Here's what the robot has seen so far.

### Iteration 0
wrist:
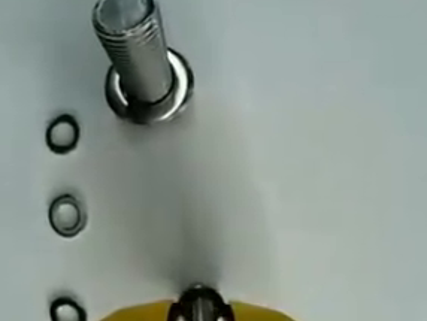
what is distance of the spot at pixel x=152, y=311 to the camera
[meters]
0.092


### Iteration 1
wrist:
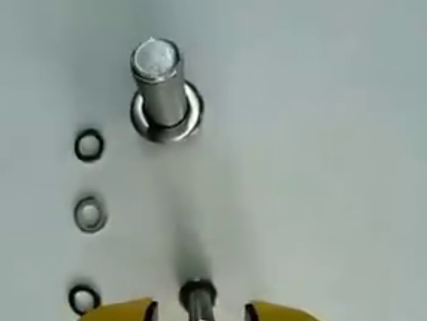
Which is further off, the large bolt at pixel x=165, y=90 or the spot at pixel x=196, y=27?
spot at pixel x=196, y=27

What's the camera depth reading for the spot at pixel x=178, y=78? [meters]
0.111

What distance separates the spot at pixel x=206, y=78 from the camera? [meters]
0.175

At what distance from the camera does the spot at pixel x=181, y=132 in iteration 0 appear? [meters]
0.138


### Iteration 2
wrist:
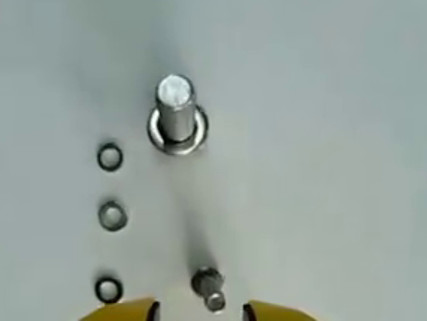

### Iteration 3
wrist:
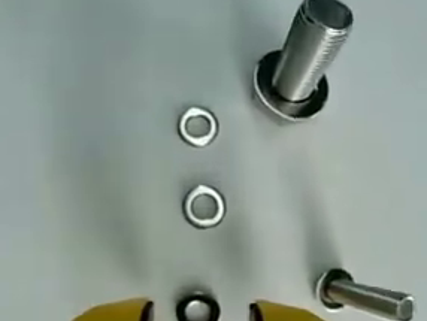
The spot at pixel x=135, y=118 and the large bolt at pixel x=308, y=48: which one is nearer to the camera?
large bolt at pixel x=308, y=48


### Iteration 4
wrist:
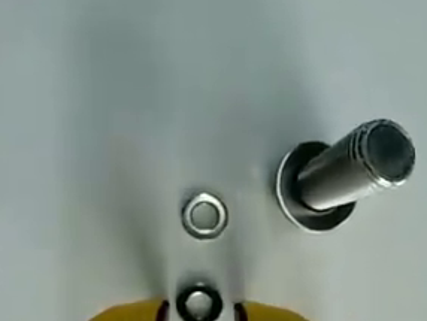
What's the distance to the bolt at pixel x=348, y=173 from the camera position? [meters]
0.082

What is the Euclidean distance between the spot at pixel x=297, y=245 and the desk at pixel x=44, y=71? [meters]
0.150

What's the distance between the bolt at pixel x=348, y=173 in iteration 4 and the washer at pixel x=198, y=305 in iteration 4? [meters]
0.081

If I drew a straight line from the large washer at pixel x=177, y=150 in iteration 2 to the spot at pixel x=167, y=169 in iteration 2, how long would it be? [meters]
0.019

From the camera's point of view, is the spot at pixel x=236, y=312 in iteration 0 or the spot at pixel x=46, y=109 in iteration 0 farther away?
spot at pixel x=46, y=109 in iteration 0

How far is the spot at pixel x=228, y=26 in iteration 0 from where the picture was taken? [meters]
0.149

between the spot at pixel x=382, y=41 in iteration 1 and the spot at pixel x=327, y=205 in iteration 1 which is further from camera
spot at pixel x=382, y=41 in iteration 1

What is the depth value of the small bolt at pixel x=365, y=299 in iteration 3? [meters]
0.095

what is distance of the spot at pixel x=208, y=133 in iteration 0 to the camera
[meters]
0.138

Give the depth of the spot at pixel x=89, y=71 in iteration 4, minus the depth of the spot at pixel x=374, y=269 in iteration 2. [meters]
-0.050

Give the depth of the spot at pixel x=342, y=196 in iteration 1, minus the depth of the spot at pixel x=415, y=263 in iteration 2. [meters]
-0.031

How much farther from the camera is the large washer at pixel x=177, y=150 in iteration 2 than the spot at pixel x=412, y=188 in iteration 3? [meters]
0.037

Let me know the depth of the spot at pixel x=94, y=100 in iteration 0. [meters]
0.138

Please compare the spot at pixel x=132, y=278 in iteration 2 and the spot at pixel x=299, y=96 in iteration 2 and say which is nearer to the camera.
spot at pixel x=132, y=278 in iteration 2

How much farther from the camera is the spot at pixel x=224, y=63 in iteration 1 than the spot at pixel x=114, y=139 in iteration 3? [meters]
0.031

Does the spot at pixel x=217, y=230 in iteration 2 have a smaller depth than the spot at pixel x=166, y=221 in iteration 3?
No.

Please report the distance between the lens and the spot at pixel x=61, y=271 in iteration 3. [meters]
0.129

